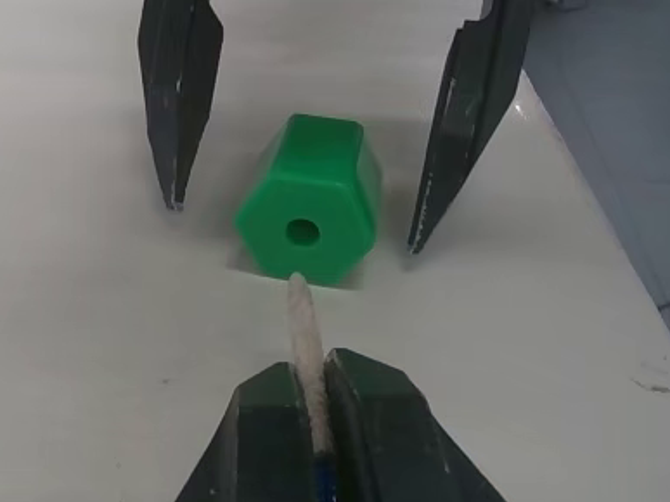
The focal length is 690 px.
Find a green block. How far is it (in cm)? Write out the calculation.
Location: (309, 215)
Opposite edges: (253, 190), (378, 208)
Size in the image = √((378 - 253)² + (208 - 190)²) = 126 px
Physical size ≈ 2.8 cm
Depth = focal length × physical size / size in the image = 690 × 2.8 / 126 = 15.3 cm
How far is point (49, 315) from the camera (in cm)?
14.7
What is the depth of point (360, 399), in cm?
7.9
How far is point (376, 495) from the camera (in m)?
0.067
